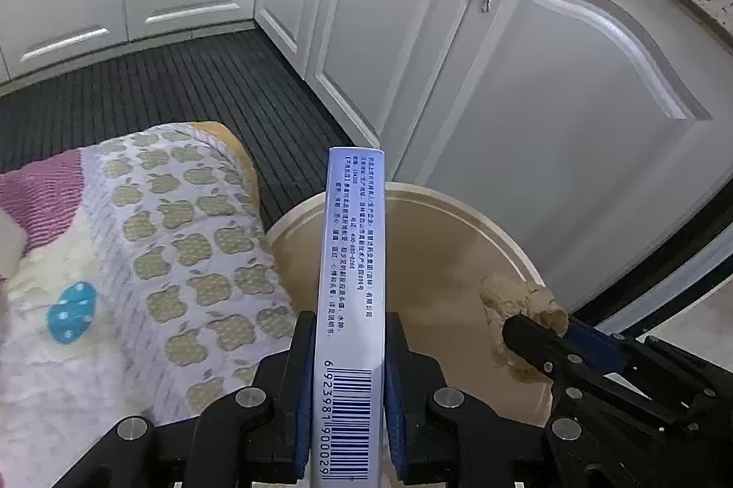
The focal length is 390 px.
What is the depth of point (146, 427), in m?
0.065
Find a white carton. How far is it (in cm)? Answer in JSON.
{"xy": [350, 294], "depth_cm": 10.3}
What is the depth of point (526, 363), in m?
0.165
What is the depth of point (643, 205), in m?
0.383
